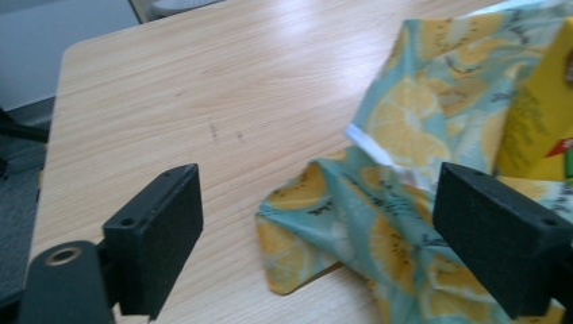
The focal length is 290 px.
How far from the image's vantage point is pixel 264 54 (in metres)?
0.34

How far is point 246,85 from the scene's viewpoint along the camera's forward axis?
307 millimetres

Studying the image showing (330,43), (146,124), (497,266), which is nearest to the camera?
(497,266)

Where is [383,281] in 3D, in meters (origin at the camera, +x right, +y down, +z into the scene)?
(0.047, 0.058, 0.143)

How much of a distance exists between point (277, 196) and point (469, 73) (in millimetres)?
139

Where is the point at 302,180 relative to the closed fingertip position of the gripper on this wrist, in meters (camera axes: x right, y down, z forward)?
(0.000, 0.004, 0.071)

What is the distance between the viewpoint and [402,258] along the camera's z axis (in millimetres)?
142

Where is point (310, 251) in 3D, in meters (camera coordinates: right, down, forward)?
(0.014, 0.053, 0.174)

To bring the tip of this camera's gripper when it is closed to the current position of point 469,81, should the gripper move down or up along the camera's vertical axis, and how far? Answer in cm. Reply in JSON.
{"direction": "up", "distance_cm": 5.6}

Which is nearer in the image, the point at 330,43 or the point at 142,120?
the point at 142,120

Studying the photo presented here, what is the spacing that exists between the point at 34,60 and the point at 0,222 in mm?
615

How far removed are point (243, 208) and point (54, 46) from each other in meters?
1.35

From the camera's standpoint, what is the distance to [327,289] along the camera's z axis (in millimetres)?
169

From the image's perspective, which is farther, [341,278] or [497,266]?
[341,278]

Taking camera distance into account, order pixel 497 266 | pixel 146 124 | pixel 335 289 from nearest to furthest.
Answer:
pixel 497 266 < pixel 335 289 < pixel 146 124

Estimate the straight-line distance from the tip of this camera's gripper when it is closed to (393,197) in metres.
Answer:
0.05

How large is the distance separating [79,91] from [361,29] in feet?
1.12

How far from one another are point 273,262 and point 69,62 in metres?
0.39

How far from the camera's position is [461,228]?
82 millimetres

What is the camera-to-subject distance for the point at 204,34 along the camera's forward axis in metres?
0.39

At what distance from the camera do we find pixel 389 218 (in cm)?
14.6

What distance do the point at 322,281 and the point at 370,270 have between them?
0.04 meters

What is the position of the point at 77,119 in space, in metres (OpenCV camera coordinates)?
(-0.215, -0.044, 0.299)

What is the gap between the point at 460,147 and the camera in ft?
0.52

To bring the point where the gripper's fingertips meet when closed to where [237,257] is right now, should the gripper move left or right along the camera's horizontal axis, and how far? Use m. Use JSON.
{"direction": "left", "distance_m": 0.041}

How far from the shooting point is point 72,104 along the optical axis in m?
0.32

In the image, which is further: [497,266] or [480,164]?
[480,164]
